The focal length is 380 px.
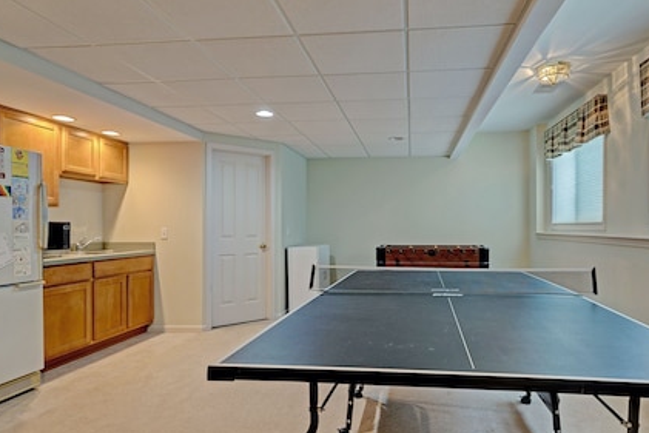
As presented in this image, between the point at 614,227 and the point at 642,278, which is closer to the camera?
the point at 642,278

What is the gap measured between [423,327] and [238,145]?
3.64 m

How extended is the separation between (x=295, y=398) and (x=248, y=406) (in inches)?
11.8

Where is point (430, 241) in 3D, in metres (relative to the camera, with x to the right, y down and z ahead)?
(1.56, 0.36, 5.34)

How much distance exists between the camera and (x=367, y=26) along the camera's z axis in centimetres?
204

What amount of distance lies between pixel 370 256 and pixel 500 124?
2.54m

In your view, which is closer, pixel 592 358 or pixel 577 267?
pixel 592 358

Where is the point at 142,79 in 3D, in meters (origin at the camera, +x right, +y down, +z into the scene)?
(-1.25, -0.96, 2.93)

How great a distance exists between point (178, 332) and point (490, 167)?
14.6 ft

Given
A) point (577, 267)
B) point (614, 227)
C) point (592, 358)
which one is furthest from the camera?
point (577, 267)

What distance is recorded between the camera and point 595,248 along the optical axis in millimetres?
3256

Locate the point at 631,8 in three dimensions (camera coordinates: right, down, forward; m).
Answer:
(1.81, -1.22, 2.07)

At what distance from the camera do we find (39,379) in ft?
9.91

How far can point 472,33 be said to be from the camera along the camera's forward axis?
2.02 m

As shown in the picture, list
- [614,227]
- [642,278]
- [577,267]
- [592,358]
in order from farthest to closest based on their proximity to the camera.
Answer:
[577,267] → [614,227] → [642,278] → [592,358]

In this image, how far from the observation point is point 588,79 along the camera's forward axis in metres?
3.16

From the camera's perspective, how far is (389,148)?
5009mm

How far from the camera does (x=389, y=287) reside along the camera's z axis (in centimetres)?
244

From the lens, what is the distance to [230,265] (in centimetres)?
462

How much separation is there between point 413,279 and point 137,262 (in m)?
2.97

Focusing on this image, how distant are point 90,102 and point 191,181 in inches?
54.8

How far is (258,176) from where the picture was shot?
16.0 ft
